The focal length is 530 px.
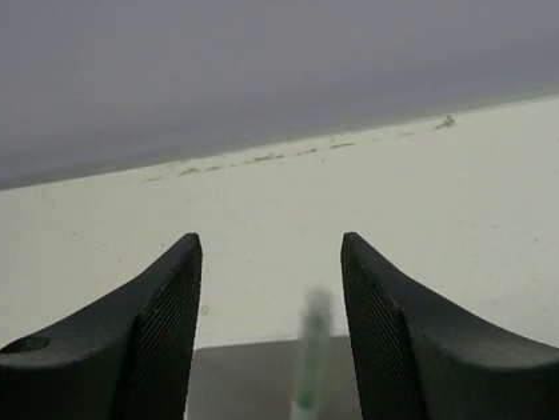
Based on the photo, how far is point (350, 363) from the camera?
0.649 feet

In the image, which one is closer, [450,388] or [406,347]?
[450,388]

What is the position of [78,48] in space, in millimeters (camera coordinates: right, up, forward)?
(-176, 141, 446)

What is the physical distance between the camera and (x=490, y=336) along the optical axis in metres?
0.08

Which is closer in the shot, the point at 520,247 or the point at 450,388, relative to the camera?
the point at 450,388

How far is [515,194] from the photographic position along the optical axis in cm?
35.8

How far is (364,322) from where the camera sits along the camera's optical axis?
0.379 ft

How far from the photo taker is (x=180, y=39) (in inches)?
16.83

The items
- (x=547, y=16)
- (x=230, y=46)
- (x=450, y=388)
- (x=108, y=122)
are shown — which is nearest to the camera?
(x=450, y=388)

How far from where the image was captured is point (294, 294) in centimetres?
37.0

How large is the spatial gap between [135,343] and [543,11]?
39.7 centimetres

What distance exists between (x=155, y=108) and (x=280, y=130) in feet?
0.40

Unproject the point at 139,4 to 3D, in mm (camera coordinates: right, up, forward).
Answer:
(-111, 163, 404)

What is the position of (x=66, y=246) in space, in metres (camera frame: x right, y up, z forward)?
(-0.197, -0.033, 0.485)

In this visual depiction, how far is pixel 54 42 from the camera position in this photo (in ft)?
1.46

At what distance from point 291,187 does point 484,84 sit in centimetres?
18.1

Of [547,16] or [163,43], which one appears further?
[163,43]

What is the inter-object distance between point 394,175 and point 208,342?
185mm

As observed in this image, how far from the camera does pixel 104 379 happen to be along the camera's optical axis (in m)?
0.07

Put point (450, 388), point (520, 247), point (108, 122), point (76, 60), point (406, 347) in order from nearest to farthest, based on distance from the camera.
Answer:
point (450, 388), point (406, 347), point (520, 247), point (76, 60), point (108, 122)

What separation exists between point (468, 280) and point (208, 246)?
19.9 cm

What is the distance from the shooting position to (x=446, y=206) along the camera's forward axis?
37.2cm

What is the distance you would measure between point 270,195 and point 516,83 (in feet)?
0.73
